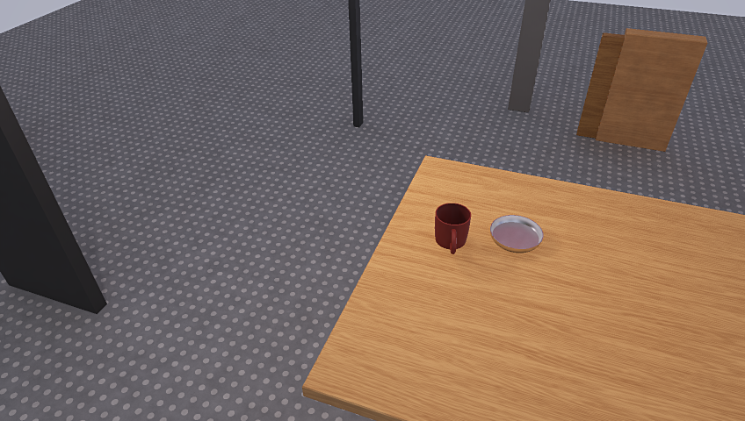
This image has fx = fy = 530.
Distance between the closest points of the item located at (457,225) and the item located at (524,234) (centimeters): 5 centimetres
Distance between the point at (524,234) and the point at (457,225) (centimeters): 18 centimetres
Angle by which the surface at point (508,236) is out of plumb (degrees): 90°
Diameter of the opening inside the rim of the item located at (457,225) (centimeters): 7 centimetres
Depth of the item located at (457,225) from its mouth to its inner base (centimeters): 7 centimetres
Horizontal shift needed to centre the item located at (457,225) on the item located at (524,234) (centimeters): 14 centimetres
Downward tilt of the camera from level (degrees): 39°
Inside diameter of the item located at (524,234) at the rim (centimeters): 11 centimetres
